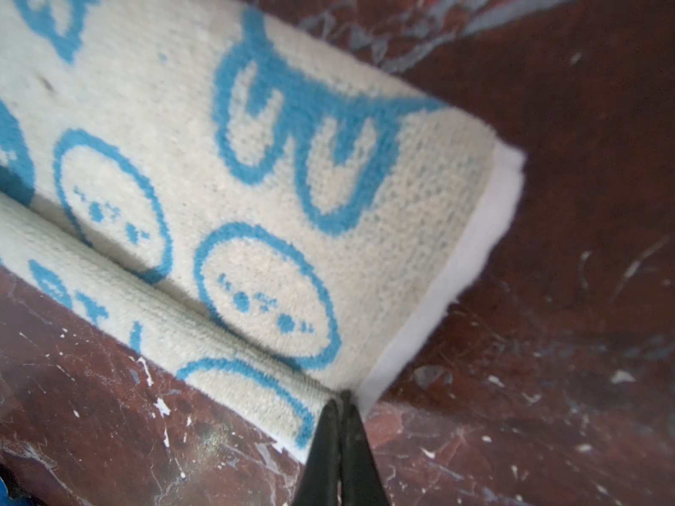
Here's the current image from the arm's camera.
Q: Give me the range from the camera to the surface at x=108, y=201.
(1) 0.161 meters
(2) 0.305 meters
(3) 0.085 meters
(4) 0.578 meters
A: 3
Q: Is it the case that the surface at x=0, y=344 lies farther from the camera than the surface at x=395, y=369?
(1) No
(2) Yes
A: 2
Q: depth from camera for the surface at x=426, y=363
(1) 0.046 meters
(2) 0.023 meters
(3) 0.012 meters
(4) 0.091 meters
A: 4
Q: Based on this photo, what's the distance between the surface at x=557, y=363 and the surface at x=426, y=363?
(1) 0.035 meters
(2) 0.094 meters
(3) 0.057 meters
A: 1
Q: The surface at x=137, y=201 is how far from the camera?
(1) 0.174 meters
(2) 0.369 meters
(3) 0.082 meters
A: 3
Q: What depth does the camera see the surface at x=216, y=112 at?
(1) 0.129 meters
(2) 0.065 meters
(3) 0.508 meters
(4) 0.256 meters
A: 2
